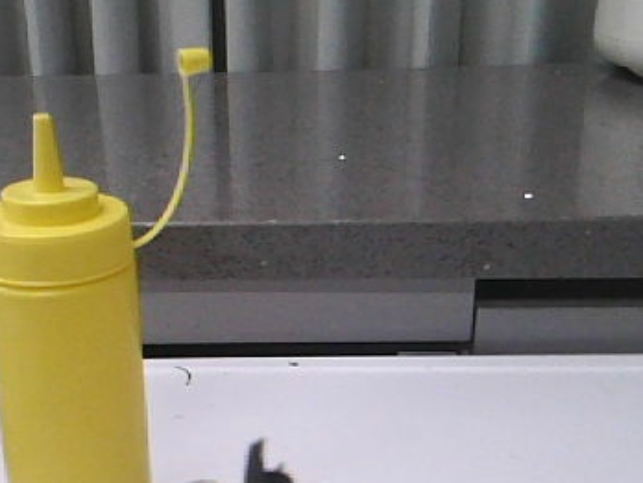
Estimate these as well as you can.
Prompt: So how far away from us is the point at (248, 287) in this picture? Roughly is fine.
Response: 59 cm

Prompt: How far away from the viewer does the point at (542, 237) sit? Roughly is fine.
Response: 58 cm

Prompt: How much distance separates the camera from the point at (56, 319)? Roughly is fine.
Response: 33 cm

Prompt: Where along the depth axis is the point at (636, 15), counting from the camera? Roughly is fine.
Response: 98 cm

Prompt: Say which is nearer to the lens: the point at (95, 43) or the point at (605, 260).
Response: the point at (605, 260)

